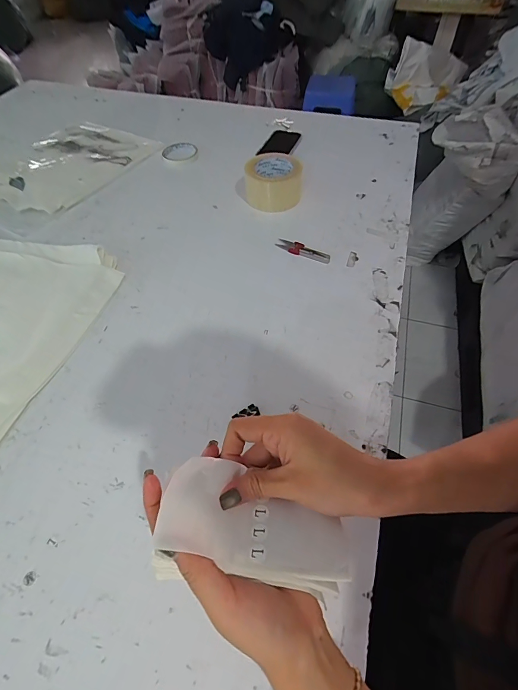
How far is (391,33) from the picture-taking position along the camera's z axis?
68.63 inches

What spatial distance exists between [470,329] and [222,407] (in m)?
1.349

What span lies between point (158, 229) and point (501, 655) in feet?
2.351

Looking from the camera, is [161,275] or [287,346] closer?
[287,346]

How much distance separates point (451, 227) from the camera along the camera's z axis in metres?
1.498

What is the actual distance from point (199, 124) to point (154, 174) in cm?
27.4

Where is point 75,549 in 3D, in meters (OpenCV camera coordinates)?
(-0.190, 0.212, 0.354)

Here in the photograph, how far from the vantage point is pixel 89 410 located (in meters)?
0.442

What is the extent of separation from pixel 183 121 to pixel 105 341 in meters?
0.712

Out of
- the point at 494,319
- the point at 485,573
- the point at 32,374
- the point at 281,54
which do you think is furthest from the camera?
the point at 281,54

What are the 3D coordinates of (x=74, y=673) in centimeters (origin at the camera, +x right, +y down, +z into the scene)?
(-16.1, 28.7, 30.0)

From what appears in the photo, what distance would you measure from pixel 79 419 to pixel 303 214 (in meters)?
0.513

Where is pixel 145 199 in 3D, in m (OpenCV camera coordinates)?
(-0.228, -0.293, 0.688)

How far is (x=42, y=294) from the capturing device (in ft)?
1.785

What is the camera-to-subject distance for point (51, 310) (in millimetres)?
529

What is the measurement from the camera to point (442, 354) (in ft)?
4.665

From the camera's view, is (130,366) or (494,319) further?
(494,319)

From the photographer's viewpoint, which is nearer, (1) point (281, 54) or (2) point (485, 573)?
(2) point (485, 573)

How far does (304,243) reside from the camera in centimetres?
61.3

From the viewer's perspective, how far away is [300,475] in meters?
0.241

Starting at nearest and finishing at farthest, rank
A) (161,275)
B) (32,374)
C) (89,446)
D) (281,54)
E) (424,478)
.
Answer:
(424,478) → (89,446) → (32,374) → (161,275) → (281,54)

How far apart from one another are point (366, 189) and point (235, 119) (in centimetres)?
41.4

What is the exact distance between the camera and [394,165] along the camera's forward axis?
785 millimetres
